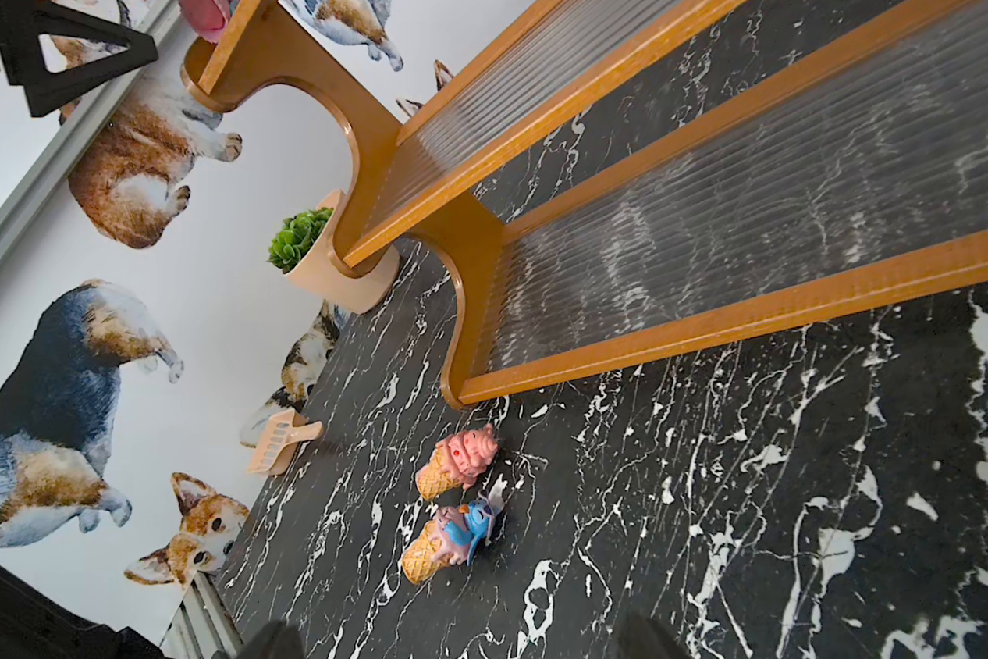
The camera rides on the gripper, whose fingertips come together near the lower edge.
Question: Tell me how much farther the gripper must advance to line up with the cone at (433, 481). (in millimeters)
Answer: To be level with the cone at (433, 481), the gripper must still advance 257 millimeters.

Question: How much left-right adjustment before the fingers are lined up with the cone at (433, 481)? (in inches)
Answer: Relative to the jaws, the side-to-side position of the cone at (433, 481) is 1.0 inches left.

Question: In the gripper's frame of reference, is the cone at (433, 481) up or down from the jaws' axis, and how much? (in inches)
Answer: The TCP, moving up or down in the end effector's frame to center on the cone at (433, 481), needs to go 7.1 inches down.

